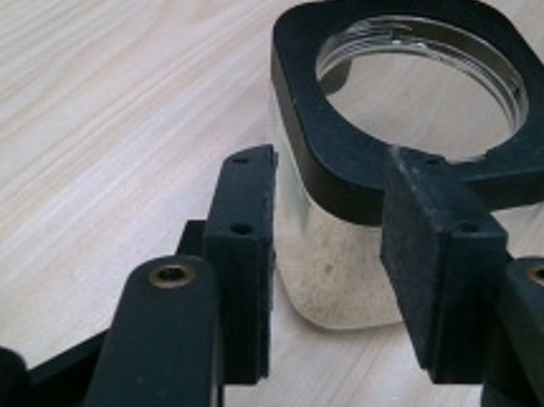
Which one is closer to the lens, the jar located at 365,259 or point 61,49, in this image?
the jar located at 365,259
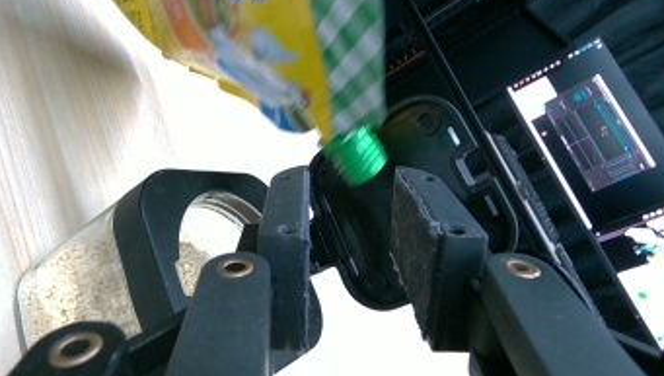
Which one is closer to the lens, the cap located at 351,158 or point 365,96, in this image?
point 365,96
